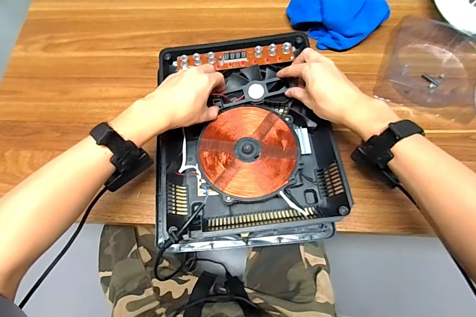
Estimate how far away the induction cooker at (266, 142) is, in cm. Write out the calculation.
Endpoints: (255, 37), (253, 247)
Actual size ≈ 35.3 cm
Apparent size = sqrt((255 - 253)^2 + (247 - 37)^2) = 210 px
Focal length ≈ 300 px
Depth = focal length * actual size / apparent size = 300 * 35.3 / 210 = 50.4 cm
